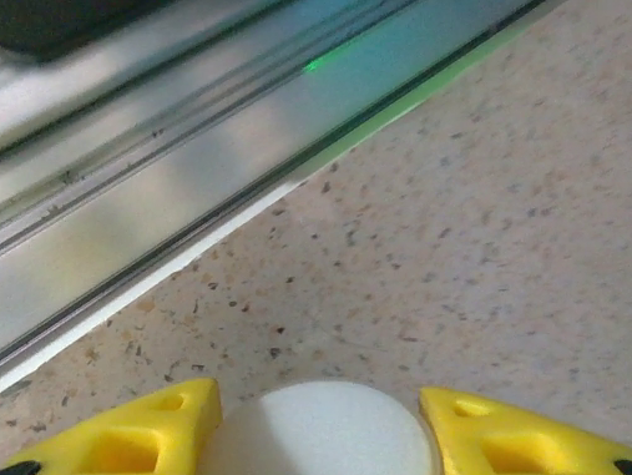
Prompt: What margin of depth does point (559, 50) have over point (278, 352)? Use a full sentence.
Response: Measured from the camera, point (559, 50) sits behind point (278, 352) by 31 mm.

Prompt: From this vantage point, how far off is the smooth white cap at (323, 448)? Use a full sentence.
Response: The picture puts the smooth white cap at (323, 448) at a depth of 68 mm.

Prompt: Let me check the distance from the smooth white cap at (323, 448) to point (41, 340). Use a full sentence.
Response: The distance separating the smooth white cap at (323, 448) and point (41, 340) is roughly 79 mm.

